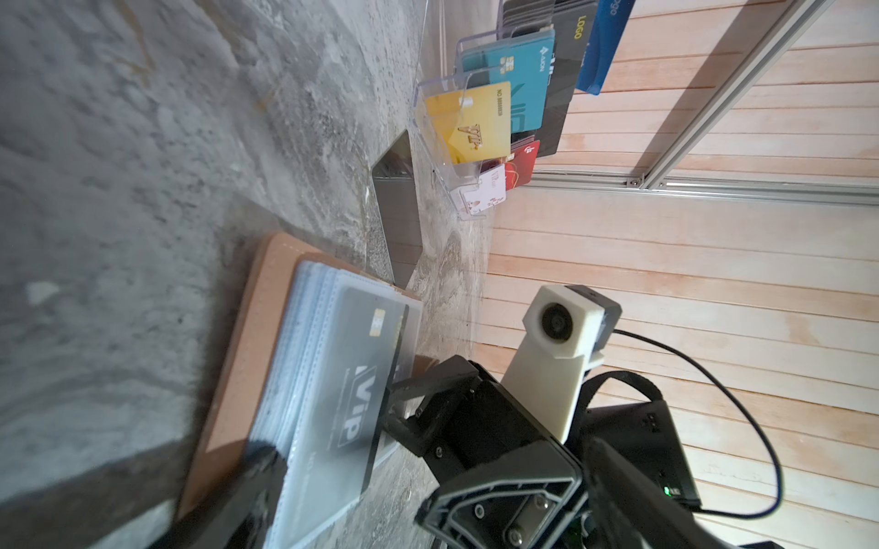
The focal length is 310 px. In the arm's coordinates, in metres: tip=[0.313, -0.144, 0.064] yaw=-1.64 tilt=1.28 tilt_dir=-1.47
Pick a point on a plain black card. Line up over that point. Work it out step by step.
Plain black card: at (399, 214)
Spot straight below the gripper: (313, 433)
Offset right in the picture: about 0.109 m
Offset up in the picture: about 0.057 m
Picture right, in the arm's axes = (cos(yaw), sin(yaw)) = (cos(-1.64), sin(-1.64)) = (-0.069, -0.998)
Picture up, in the arm's axes = (-sin(yaw), cos(yaw)) = (0.998, -0.069)
Move = offset right * picture right + offset up * picture up = 0.109 * (-0.069, -0.998) + 0.057 * (0.998, -0.069) = (0.049, -0.113) m
Target = tip + move = (0.313, -0.144) + (0.049, -0.113) = (0.362, -0.257) m
Distance to move = sqrt(0.049^2 + (-0.113)^2) = 0.123 m
Lined up already (within 0.02 m)? 0.123 >= 0.02, so no
